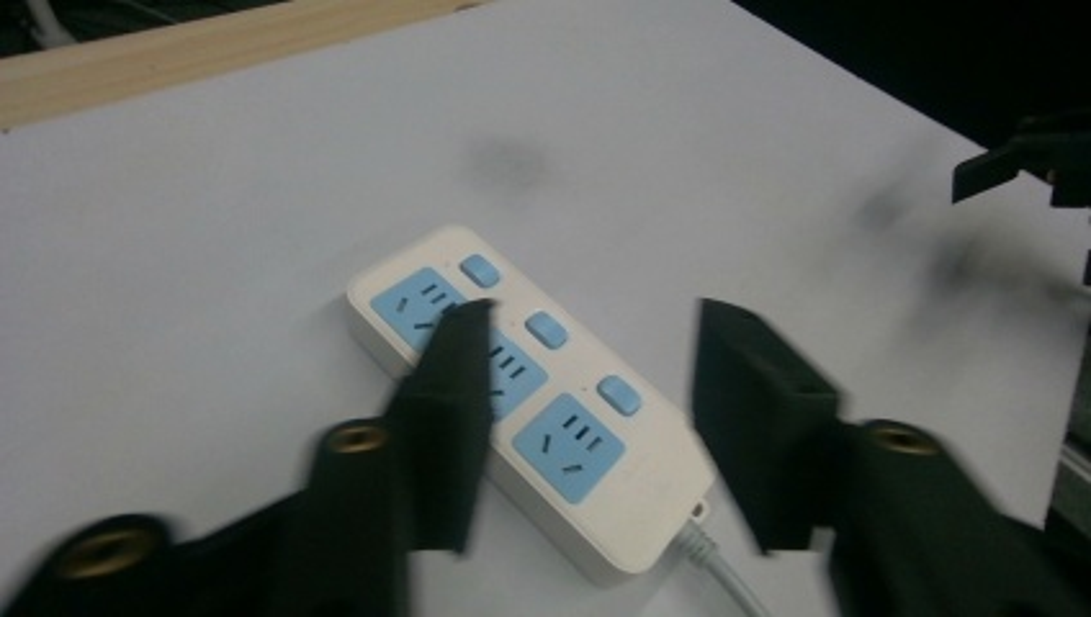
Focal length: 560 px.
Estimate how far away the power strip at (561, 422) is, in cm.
23.4
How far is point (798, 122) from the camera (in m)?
0.457
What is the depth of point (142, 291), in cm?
24.7
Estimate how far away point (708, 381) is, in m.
0.093
